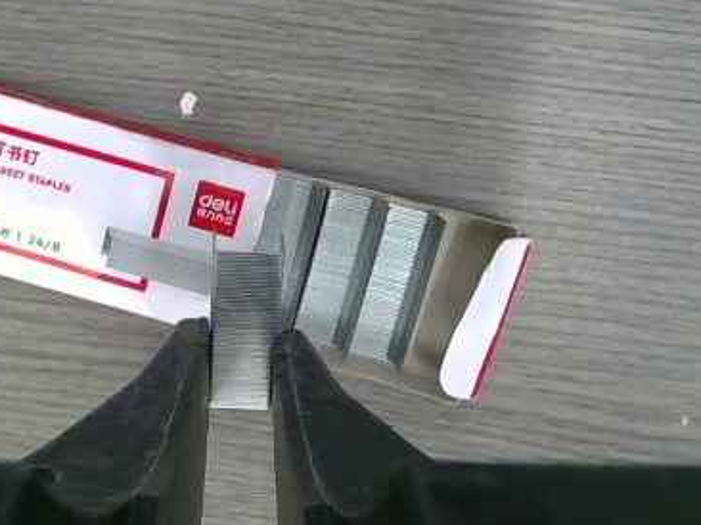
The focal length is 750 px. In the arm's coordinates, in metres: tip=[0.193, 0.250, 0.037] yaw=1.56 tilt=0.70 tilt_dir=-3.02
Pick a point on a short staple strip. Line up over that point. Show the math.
Short staple strip: pixel (246, 299)
Spot straight below the gripper: (239, 346)
Error right in the picture ≈ 0.002 m
Error up in the picture ≈ 0.012 m
Picture right, in the arm's axes = (cos(yaw), sin(yaw)) = (cos(1.56), sin(1.56)) = (0.011, 1.000)
Picture up, in the arm's axes = (-sin(yaw), cos(yaw)) = (-1.000, 0.011)
Move = error right × picture right + error up × picture up = 0.002 × (0.011, 1.000) + 0.012 × (-1.000, 0.011) = (-0.012, 0.002) m
Target = tip + move = (0.193, 0.250) + (-0.012, 0.002) = (0.181, 0.252) m
Length of the move = √((-0.012)² + 0.002²) = 0.012 m
Already lined up (within 0.02 m)? 0.012 < 0.02, so yes
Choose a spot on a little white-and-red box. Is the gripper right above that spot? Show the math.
Little white-and-red box: pixel (69, 190)
Spot straight below the gripper: (239, 346)
Error right in the picture ≈ -0.037 m
Error up in the picture ≈ 0.030 m
Picture right, in the arm's axes = (cos(yaw), sin(yaw)) = (cos(1.56), sin(1.56)) = (0.011, 1.000)
Picture up, in the arm's axes = (-sin(yaw), cos(yaw)) = (-1.000, 0.011)
Move = error right × picture right + error up × picture up = -0.037 × (0.011, 1.000) + 0.030 × (-1.000, 0.011) = (-0.030, -0.037) m
Target = tip + move = (0.193, 0.250) + (-0.030, -0.037) = (0.163, 0.213) m
Length of the move = √((-0.030)² + (-0.037)²) = 0.048 m
Lined up (within 0.02 m)? 0.048 ≥ 0.02, so no
